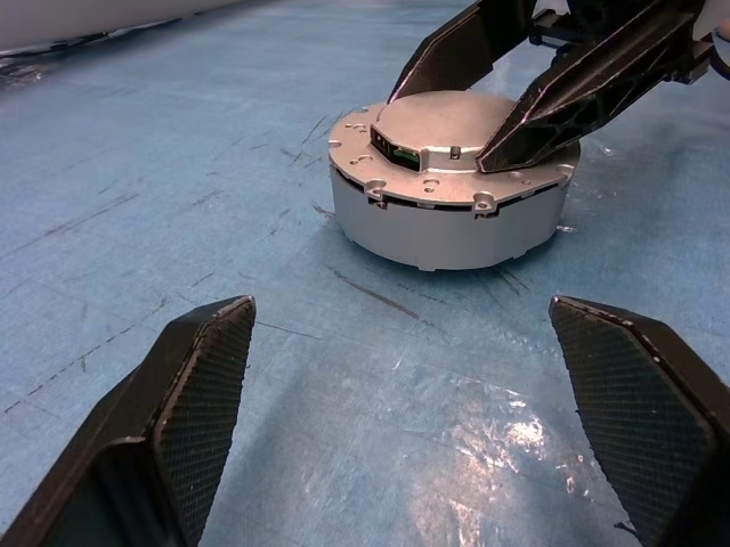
Prompt: How far are the housing at 449,218 and the spot at 639,32 from each other?
Response: Measured point to point, the housing at 449,218 and the spot at 639,32 are 8.2 centimetres apart.

Prompt: What's the depth of the housing at 449,218 in this frame?
Response: Seen from the camera, the housing at 449,218 lies at a depth of 14.4 centimetres.

Prompt: Where along the depth axis is the spot at 426,312, counting from the camera?
Response: From the viewpoint of this photo, the spot at 426,312 is 15.6 centimetres away.

Prompt: dist the spot at 66,32 to the spot at 301,382?
Response: The straight-line distance between the spot at 66,32 and the spot at 301,382 is 55.4 centimetres.

Prompt: Give me the range from the camera to the spot at 66,32.
Response: In camera coordinates, the spot at 66,32 has a depth of 48.5 centimetres.

Prompt: What distance separates the spot at 390,501 from the camera?
Response: The camera sees the spot at 390,501 at a depth of 10.8 centimetres.

Prompt: please estimate depth for the spot at 639,32
Response: The distance between the camera and the spot at 639,32 comes out to 13.8 centimetres.

